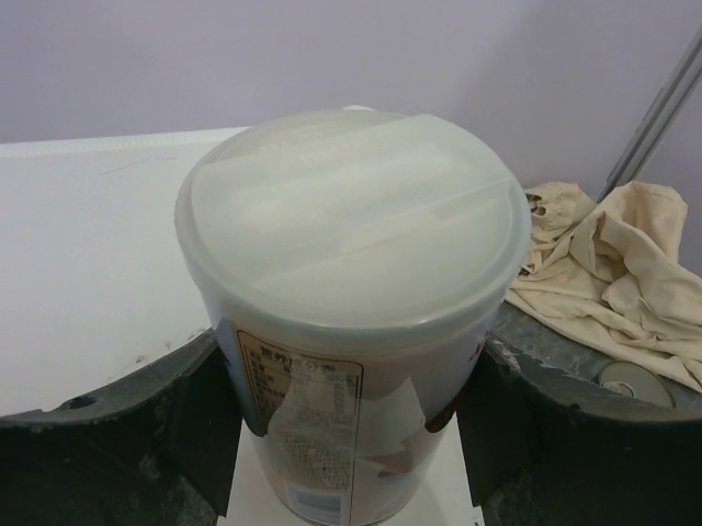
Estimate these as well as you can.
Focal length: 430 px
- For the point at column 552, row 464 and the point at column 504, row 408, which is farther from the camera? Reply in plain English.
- The point at column 504, row 408 sits farther back.
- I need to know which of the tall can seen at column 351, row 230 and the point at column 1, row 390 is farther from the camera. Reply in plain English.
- The point at column 1, row 390.
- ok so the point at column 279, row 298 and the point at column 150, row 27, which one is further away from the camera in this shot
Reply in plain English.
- The point at column 150, row 27 is further.
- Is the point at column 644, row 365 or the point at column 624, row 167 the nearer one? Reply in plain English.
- Closer: the point at column 644, row 365
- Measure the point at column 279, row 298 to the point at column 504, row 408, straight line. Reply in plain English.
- Roughly 5.4 centimeters in a straight line.
